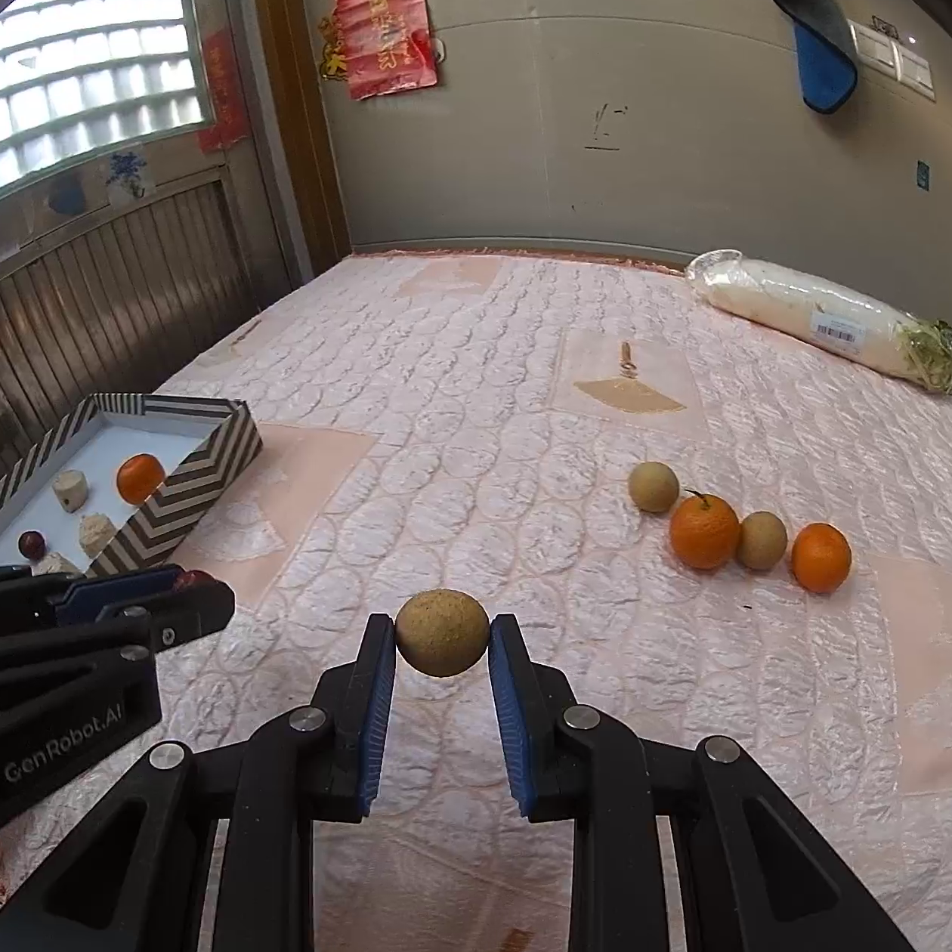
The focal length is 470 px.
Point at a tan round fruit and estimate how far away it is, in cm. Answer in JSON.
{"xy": [439, 624], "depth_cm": 11.2}
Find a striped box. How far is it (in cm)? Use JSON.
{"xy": [149, 536], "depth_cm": 21.4}
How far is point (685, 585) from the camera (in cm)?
17.9
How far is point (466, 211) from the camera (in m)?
0.663
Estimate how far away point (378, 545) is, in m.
0.218
